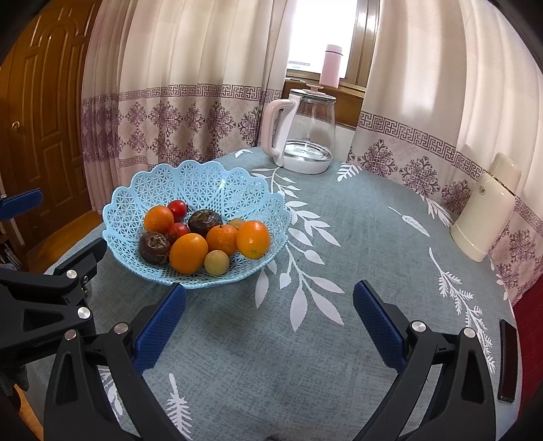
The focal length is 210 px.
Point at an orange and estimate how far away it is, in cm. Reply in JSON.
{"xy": [253, 239], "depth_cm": 20.4}
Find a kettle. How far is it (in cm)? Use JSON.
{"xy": [302, 146], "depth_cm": 49.2}
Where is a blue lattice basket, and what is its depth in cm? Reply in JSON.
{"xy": [232, 192], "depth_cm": 30.3}
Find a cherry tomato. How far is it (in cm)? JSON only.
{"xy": [178, 230], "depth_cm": 22.1}
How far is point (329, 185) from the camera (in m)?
0.426
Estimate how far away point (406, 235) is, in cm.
31.9
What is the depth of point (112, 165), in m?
1.082
